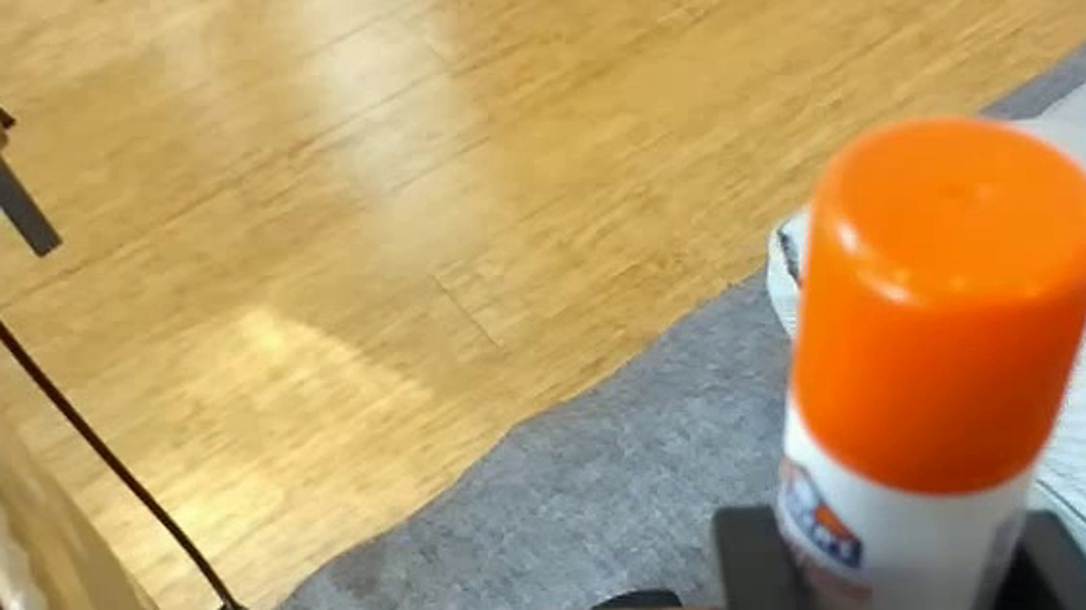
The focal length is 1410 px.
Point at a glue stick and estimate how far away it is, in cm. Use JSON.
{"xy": [956, 239], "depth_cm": 12.2}
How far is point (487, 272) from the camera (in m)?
1.615
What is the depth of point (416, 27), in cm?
185.7
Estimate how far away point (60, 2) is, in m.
1.923
